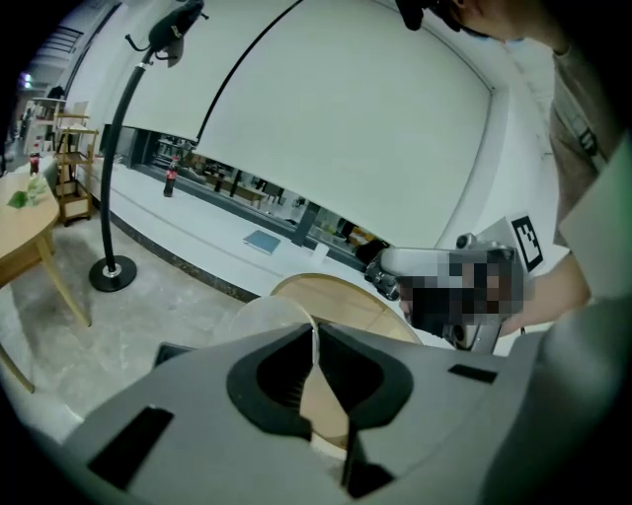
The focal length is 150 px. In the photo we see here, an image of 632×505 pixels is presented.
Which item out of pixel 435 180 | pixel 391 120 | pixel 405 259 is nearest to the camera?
pixel 405 259

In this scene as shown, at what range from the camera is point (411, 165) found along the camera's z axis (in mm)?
735

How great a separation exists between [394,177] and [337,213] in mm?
411

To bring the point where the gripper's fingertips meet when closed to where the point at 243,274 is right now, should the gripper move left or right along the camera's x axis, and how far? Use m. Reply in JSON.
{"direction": "left", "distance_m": 0.400}

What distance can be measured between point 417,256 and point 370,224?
0.806 m

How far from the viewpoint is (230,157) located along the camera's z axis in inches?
27.79

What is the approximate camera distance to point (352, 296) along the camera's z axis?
65.7 cm

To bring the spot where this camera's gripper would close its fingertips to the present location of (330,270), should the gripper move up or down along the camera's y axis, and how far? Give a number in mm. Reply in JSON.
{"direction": "down", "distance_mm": 57}

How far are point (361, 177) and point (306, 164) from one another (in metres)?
0.314

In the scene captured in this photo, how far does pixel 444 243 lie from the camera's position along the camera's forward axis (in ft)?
2.910

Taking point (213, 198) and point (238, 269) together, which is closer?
point (238, 269)

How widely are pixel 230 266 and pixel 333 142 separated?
875mm

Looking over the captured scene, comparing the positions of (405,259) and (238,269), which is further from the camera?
(238,269)

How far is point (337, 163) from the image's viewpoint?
73.9 cm

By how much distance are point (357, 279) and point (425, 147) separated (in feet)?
3.151

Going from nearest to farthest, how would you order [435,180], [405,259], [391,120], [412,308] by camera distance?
[405,259] → [412,308] → [391,120] → [435,180]

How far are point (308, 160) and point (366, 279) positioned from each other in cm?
83.5

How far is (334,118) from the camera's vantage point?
0.647 m

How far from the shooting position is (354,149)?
71.1 cm

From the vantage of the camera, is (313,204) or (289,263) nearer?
(289,263)

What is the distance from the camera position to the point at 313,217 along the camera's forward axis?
897mm

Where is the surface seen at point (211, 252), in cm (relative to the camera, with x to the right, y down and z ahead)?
(-55.8, 0.5, 71.2)

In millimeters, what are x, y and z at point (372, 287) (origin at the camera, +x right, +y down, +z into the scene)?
(377, 233, 928)

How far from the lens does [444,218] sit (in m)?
0.854

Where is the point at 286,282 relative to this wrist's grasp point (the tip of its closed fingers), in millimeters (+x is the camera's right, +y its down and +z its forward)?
(-101, 47, 367)

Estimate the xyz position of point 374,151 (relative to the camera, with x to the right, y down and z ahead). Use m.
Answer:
(0.334, -0.568, 0.713)

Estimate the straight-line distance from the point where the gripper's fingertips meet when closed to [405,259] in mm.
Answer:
88
